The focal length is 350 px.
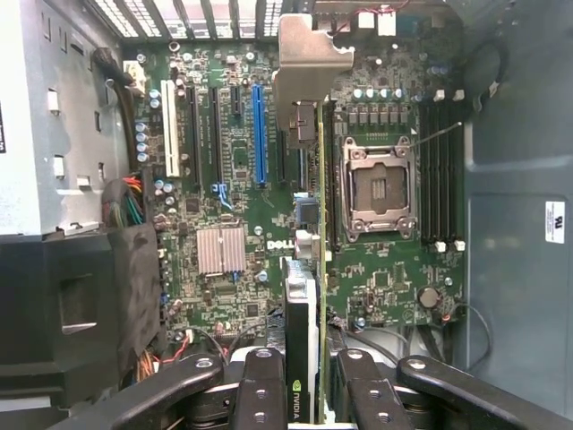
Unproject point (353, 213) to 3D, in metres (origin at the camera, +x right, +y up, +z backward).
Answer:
(0.066, 0.005, -0.347)

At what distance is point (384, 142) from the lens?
1.144 feet

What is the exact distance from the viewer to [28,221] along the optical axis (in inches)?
7.34

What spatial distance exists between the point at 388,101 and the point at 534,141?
0.433 ft

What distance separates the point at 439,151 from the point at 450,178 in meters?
0.03

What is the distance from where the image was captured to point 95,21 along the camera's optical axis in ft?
0.88

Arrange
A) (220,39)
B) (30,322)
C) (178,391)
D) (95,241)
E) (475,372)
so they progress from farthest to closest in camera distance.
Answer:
(475,372)
(220,39)
(95,241)
(30,322)
(178,391)

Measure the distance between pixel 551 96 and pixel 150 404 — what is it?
31.2 centimetres

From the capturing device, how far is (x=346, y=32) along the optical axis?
0.32 metres

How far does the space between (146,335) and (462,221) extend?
31.6 cm

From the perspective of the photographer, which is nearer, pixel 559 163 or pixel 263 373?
pixel 263 373

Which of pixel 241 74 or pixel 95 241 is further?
pixel 241 74

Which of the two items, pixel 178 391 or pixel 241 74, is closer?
pixel 178 391

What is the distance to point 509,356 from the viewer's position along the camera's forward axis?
30.7cm

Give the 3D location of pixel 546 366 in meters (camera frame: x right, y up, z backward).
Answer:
(0.199, -0.113, -0.266)

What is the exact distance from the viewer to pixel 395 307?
36.4 centimetres

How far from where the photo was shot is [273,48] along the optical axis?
333 millimetres

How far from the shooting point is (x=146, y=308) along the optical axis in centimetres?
27.9

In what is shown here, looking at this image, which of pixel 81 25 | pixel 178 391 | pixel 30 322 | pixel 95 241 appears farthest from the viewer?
pixel 81 25

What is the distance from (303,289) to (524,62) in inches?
11.00

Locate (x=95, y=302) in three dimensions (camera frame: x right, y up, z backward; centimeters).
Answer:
(-11.5, -5.0, -21.1)

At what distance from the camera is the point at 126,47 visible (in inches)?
12.54

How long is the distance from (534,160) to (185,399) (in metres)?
0.30
